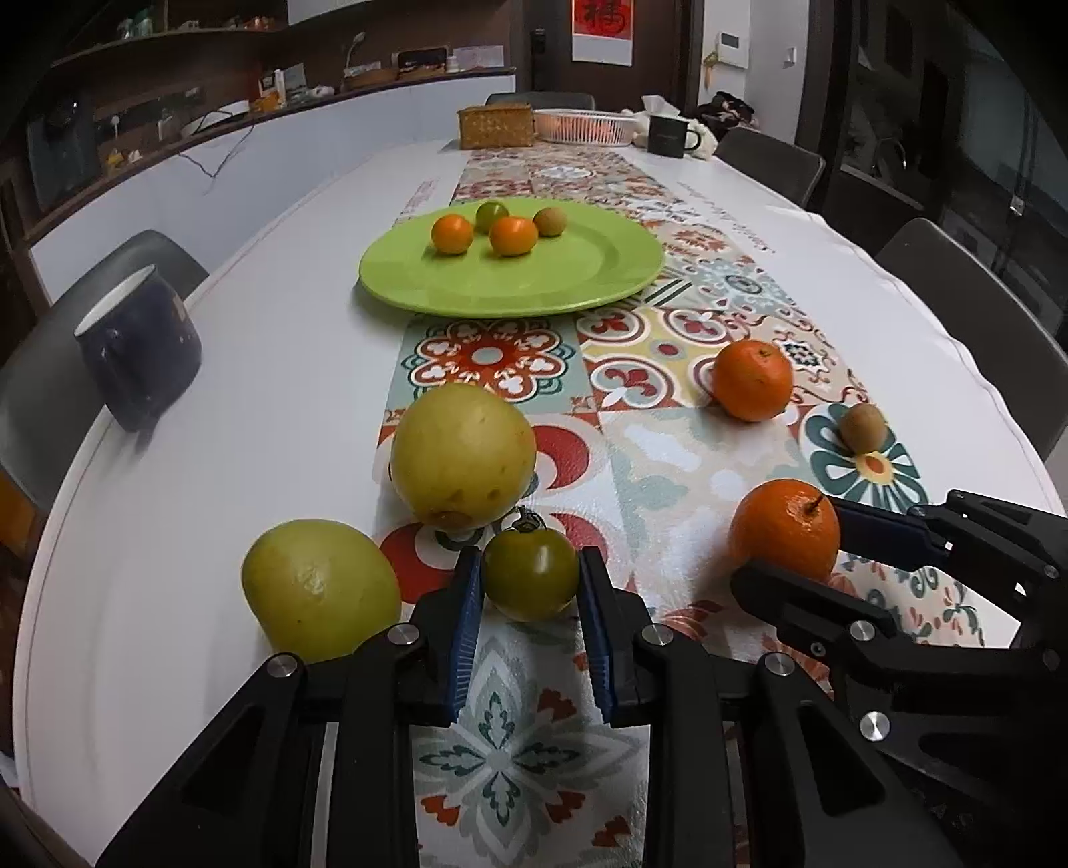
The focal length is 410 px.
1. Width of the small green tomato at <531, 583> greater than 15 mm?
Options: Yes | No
Yes
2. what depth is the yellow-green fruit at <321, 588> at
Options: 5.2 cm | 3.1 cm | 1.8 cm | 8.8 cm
8.8 cm
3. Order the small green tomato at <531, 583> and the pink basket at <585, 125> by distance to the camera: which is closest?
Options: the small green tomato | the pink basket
the small green tomato
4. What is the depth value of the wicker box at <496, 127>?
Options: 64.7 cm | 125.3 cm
64.7 cm
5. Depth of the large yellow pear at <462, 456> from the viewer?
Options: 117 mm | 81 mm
117 mm
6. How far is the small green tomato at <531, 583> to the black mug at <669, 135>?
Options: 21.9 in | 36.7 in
36.7 in
